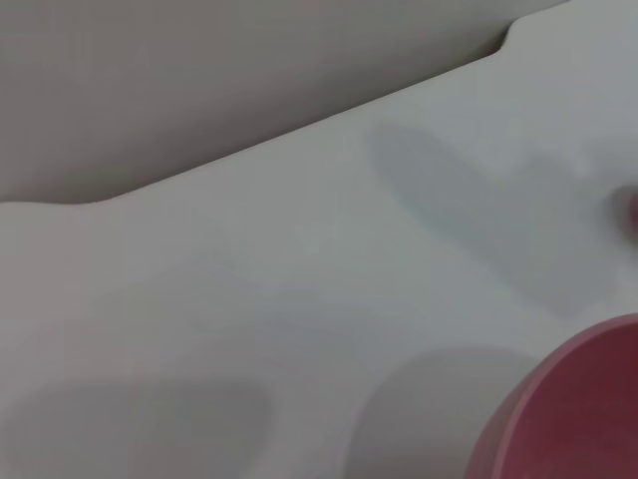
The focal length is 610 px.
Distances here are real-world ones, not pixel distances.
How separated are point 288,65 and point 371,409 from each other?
0.207 m

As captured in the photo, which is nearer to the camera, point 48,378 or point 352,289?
point 48,378

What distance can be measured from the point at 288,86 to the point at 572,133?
19.2cm

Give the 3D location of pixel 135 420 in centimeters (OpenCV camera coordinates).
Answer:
(-7.4, 7.4, 25.4)

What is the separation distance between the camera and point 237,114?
36.8 centimetres

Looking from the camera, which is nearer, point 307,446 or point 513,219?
point 307,446

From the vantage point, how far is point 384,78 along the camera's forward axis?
16.98 inches

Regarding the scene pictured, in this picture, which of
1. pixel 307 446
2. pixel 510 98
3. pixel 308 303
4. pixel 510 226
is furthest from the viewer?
pixel 510 98

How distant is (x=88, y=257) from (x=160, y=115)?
0.290ft

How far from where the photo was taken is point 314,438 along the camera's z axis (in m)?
0.260

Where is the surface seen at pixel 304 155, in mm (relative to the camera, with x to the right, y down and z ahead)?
(-5, -52, 362)

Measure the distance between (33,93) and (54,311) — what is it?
100 mm

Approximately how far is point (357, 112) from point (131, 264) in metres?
0.177

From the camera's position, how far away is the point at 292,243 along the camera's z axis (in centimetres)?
32.1

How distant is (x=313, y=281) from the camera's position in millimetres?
308

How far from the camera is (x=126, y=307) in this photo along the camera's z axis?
28.5 centimetres

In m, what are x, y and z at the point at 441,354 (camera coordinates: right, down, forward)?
(0.062, 0.054, 0.293)

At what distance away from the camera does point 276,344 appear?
0.284m

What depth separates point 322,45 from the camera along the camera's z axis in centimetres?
36.9

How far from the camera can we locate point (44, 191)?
32.3 cm

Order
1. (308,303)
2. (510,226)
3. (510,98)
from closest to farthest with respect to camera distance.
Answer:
(308,303) < (510,226) < (510,98)

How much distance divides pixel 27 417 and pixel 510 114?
1.105ft

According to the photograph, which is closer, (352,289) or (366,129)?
(352,289)
